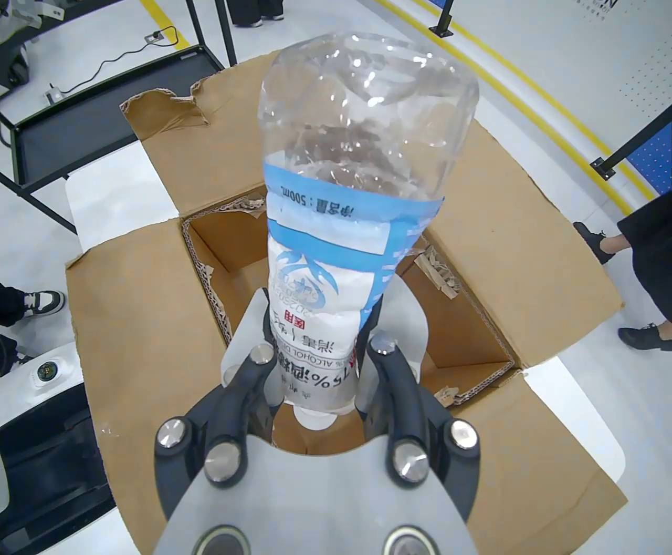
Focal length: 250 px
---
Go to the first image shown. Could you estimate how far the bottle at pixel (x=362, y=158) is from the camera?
6.0 cm
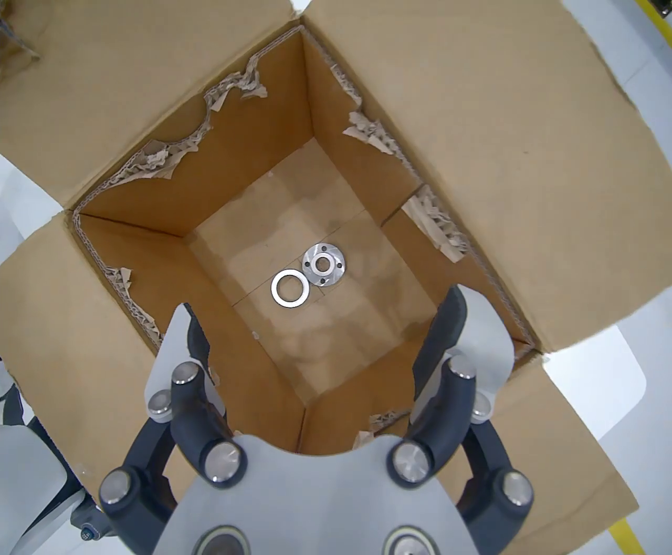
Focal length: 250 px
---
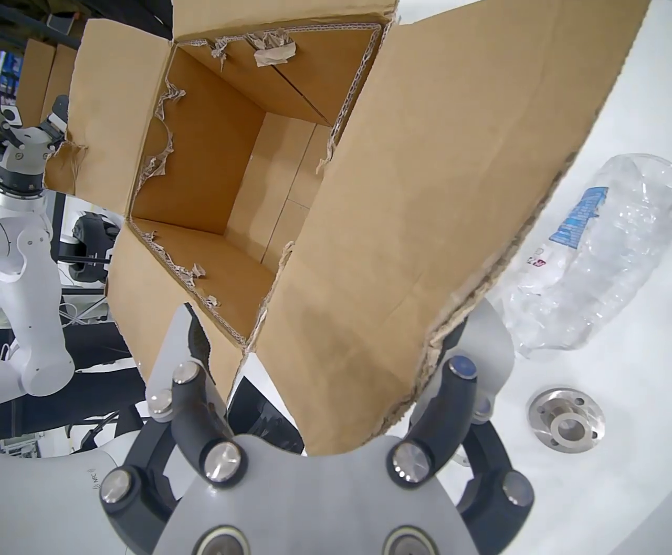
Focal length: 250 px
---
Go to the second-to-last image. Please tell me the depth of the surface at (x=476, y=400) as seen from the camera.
8.2 cm
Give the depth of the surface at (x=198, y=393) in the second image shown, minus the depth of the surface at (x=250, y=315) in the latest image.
-17.4 cm
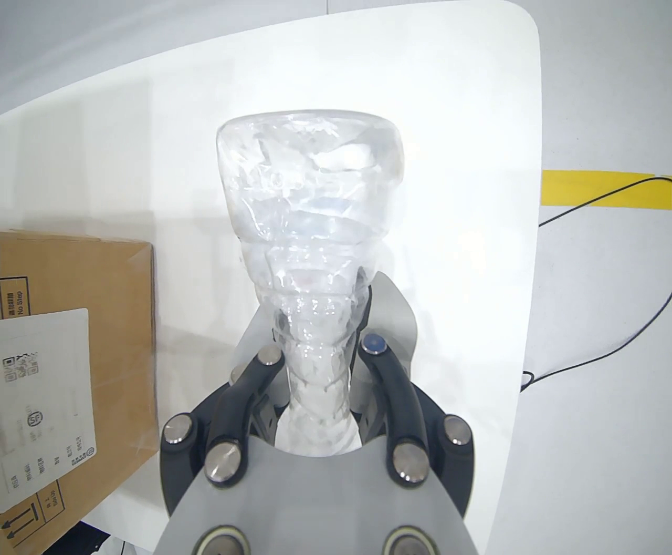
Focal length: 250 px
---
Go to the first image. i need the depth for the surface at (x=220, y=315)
24.5 cm
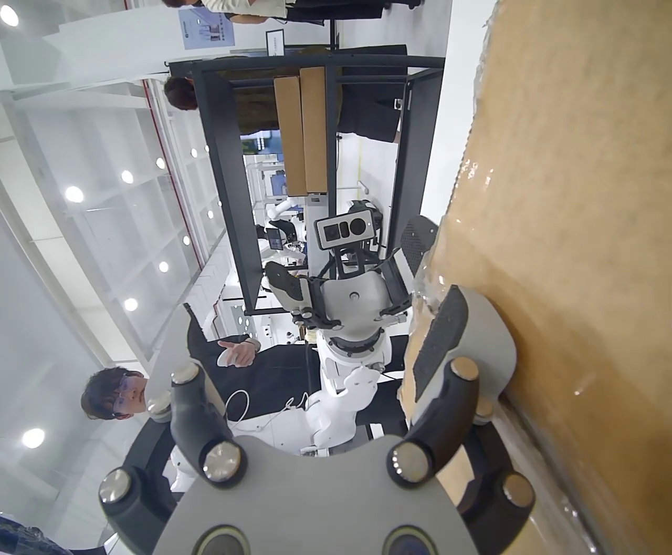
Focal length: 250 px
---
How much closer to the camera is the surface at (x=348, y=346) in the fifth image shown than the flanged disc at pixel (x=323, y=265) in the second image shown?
5.8 cm
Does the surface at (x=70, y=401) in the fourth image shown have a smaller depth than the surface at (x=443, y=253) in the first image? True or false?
True
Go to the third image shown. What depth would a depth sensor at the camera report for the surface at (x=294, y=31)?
18.3 cm
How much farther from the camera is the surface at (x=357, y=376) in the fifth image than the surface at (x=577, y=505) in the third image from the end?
12.9 cm
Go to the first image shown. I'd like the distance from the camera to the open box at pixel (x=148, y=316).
22.7 cm
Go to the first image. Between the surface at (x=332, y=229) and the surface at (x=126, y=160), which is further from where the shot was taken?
The surface at (x=126, y=160)
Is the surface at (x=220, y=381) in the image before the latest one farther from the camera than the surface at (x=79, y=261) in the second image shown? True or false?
True
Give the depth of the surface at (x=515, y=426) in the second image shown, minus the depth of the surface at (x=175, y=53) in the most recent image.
-242.2 cm
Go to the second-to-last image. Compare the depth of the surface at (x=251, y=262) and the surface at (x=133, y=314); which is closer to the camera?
The surface at (x=251, y=262)
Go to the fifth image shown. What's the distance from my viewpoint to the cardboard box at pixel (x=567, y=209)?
6.3 cm
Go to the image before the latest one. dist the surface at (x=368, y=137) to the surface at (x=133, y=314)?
25.2 cm
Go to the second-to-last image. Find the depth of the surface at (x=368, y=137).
8.3 cm
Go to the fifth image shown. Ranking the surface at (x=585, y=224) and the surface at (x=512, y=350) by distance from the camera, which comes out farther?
The surface at (x=512, y=350)
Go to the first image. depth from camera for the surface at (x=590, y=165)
143.5 cm
